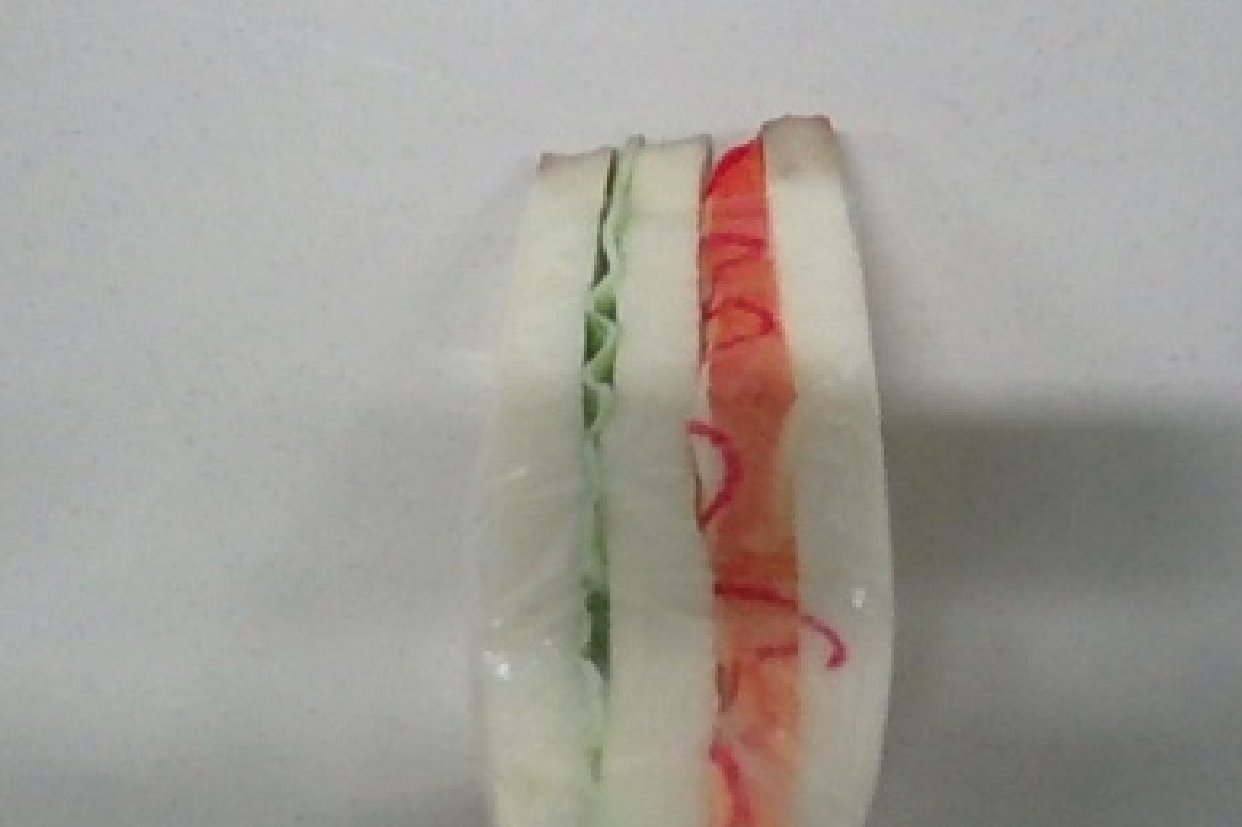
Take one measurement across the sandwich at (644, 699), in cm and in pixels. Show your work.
True size ≈ 4.7 cm
Edges: (477, 699), (889, 699)
Apparent size = 889 - 477 = 412 px
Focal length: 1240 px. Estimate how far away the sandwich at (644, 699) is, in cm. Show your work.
Depth = focal length · true size / apparent size = 1240 · 4.7 / 412 = 14.1 cm
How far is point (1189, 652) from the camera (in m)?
0.217
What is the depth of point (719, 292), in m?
0.165
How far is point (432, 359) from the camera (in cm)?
20.3
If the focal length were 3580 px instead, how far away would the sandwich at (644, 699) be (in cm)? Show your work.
Depth = focal length · true size / apparent size = 3580 · 4.7 / 412 = 40.8 cm
